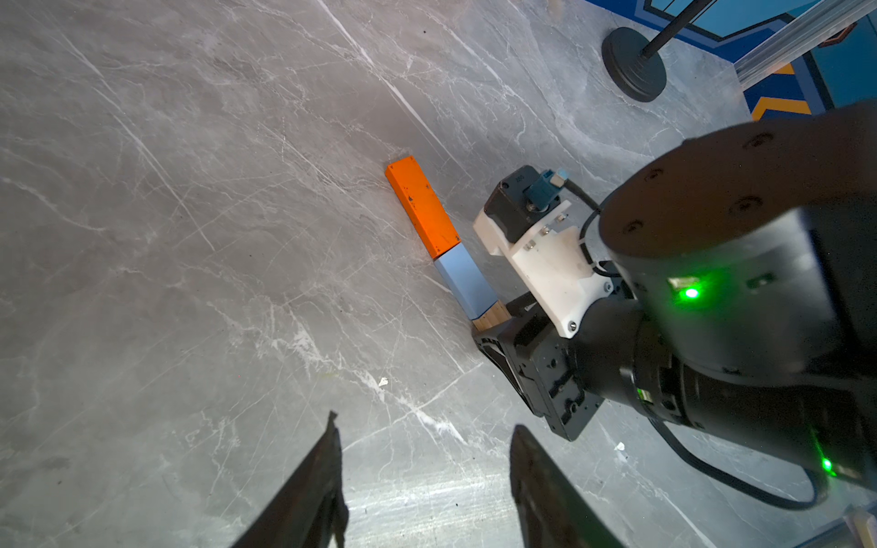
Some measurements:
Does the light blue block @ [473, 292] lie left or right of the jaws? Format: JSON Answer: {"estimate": "right"}
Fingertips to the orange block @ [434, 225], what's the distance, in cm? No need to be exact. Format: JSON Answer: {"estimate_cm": 20}
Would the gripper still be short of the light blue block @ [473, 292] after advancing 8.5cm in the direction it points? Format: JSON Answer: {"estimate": true}
